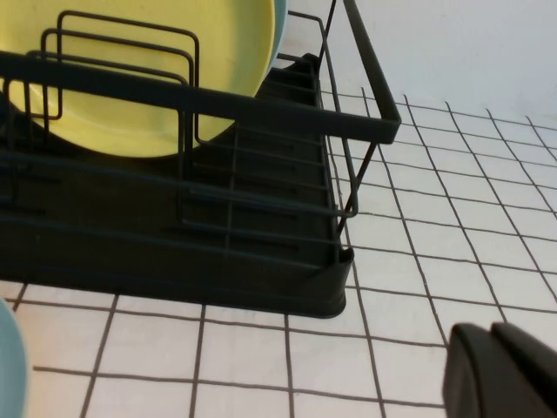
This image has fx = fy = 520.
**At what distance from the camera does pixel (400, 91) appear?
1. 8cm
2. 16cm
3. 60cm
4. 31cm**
3.

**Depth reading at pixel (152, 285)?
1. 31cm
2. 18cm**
1.

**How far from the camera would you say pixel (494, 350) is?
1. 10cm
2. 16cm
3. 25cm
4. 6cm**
1.

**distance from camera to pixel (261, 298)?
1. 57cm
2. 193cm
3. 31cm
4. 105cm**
3.

